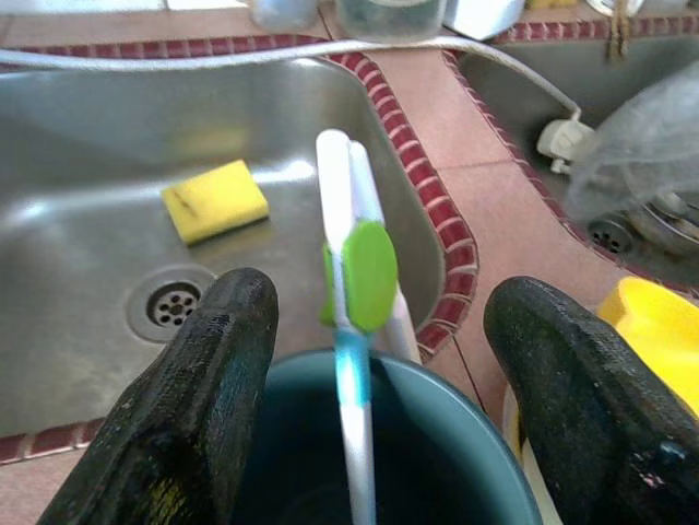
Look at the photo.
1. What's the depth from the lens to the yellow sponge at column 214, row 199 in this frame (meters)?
Roughly 0.453 meters
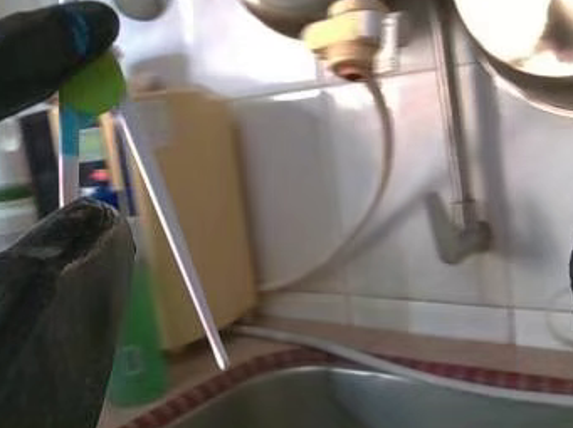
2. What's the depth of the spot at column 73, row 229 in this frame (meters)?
Roughly 0.084 meters
